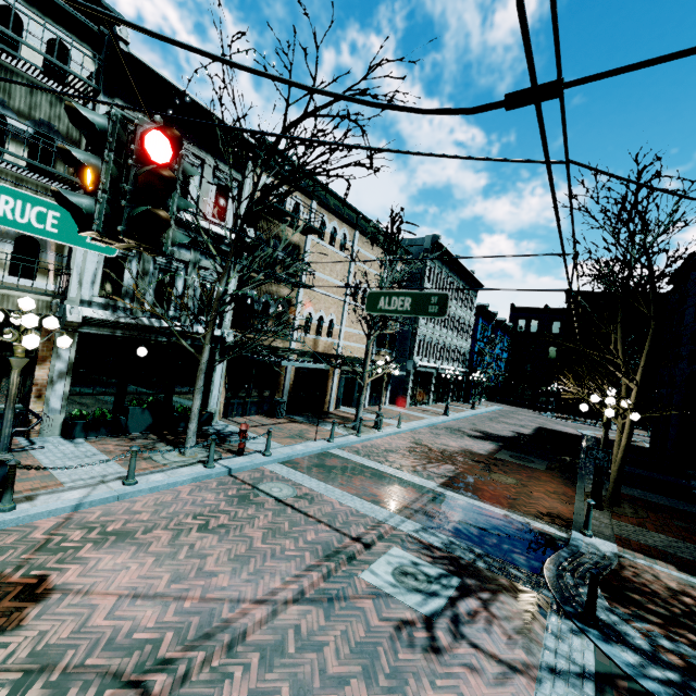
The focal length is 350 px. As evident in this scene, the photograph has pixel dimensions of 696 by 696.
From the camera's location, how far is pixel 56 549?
5.44 meters

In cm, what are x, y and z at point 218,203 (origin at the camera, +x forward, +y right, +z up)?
(1338, -499, 554)

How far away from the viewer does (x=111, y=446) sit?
9820mm

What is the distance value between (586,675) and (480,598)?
5.09 feet

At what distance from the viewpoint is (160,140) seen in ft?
8.44

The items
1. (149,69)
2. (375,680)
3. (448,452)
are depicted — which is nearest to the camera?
(375,680)

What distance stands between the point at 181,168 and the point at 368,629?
592 cm

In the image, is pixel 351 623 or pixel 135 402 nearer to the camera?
pixel 351 623

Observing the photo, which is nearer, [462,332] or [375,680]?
[375,680]

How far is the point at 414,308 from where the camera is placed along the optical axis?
646 centimetres

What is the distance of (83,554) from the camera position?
5.43 metres

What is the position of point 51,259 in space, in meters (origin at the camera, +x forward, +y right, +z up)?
(9.68, -8.24, 2.47)

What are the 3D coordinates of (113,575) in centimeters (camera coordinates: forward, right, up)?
(507, -341, -332)

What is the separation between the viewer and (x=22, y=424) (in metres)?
9.41

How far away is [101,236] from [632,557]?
11.1 metres

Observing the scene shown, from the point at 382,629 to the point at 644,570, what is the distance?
20.7ft

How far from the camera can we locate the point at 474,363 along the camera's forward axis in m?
39.9

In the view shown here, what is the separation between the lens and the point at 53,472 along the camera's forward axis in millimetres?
7688

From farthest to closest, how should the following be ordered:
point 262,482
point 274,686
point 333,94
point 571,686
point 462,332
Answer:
point 462,332 → point 262,482 → point 571,686 → point 274,686 → point 333,94

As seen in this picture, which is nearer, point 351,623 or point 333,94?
point 333,94

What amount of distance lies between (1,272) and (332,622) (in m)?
11.2

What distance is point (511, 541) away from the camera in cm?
796

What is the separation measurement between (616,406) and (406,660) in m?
10.0
